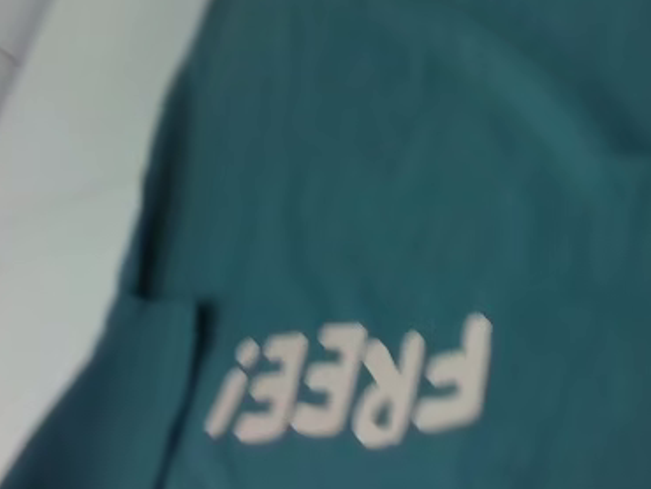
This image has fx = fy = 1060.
- Could you check if the spot at pixel 273,285 is closer to the camera than 1000 mm?
- Yes
- Could you check if the spot at pixel 351,428 is closer to the camera than 340 mm?
- No
- Could you check if the shirt at 593,34 is closer to the camera than 300 mm?
- No
